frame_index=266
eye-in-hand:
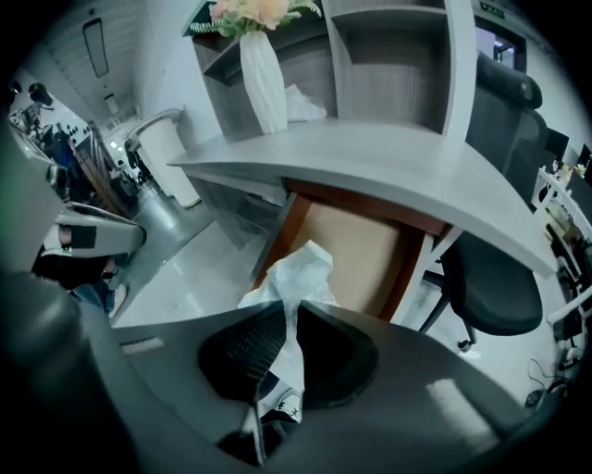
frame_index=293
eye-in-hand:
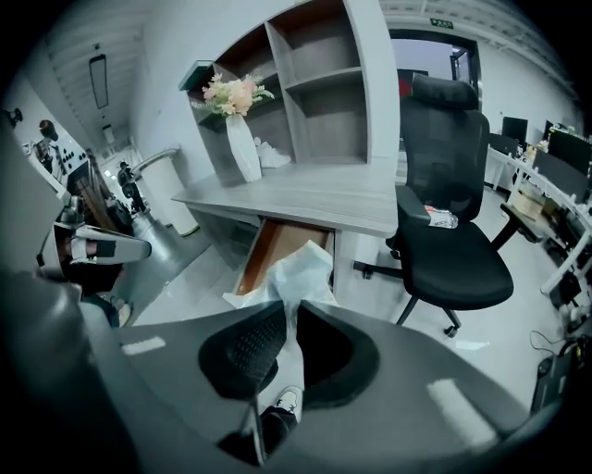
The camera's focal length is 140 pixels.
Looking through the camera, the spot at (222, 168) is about 0.820 m away.
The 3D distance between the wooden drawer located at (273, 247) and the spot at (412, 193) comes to 0.474 m.
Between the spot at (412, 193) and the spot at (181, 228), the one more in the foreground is the spot at (412, 193).
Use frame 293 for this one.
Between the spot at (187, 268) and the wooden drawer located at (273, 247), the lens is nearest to the wooden drawer located at (273, 247).
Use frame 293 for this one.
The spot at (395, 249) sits 0.512 m from the camera.
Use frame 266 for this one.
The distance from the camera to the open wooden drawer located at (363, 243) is 0.194 m.
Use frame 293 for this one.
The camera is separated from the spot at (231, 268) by 1.051 m.
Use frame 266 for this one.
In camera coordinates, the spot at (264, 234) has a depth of 1.045 m.
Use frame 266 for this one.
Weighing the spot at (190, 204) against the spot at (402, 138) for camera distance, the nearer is the spot at (402, 138).
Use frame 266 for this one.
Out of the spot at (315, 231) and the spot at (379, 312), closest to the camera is the spot at (379, 312).
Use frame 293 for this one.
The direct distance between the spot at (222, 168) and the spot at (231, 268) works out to 0.750 m.
